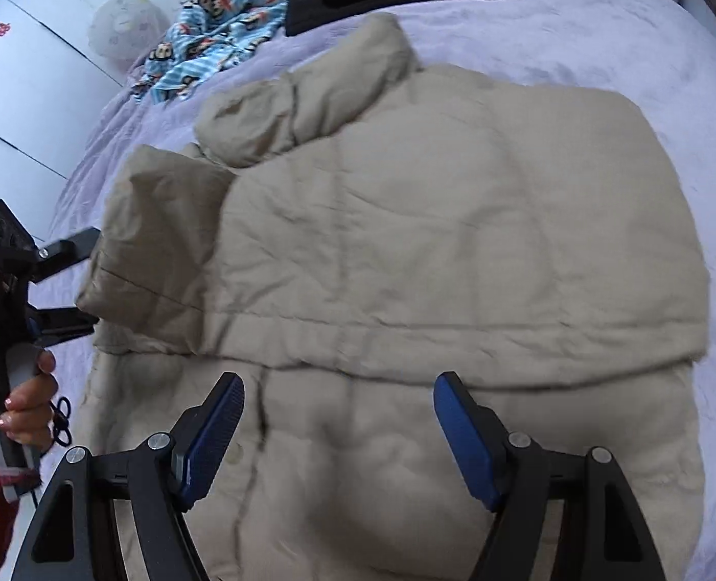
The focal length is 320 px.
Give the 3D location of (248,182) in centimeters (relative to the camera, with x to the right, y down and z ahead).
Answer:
(-8.1, -8.2, 21.4)

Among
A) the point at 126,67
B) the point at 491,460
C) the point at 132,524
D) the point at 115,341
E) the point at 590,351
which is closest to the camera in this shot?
the point at 491,460

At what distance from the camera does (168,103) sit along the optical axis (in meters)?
0.45

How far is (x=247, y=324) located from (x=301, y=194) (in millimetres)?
89

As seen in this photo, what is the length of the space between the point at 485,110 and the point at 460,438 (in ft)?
0.62

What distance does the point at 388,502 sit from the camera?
0.408 ft

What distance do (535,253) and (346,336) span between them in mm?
107

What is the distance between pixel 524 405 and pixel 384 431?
0.221 feet

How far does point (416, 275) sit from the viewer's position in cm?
16.0

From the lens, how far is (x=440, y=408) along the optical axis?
10.5 centimetres

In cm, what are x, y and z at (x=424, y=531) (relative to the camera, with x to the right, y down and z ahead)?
(3.3, 11.1, 11.1)

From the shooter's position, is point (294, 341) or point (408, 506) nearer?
point (408, 506)

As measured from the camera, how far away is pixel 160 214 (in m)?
0.18

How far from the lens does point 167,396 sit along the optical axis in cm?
20.2

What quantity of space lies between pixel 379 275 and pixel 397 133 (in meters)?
0.09

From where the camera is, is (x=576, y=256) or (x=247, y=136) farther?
(x=247, y=136)

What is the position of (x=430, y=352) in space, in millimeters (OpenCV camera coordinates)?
(35, 29, 147)

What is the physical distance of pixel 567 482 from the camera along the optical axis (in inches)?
2.22

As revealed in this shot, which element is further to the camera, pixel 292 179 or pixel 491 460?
pixel 292 179

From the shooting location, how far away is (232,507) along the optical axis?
0.14m

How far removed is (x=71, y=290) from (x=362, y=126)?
0.56 metres

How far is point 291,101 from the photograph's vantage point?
8.64 inches

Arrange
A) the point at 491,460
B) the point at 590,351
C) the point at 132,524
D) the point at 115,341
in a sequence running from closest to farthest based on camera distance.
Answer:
the point at 491,460
the point at 590,351
the point at 132,524
the point at 115,341
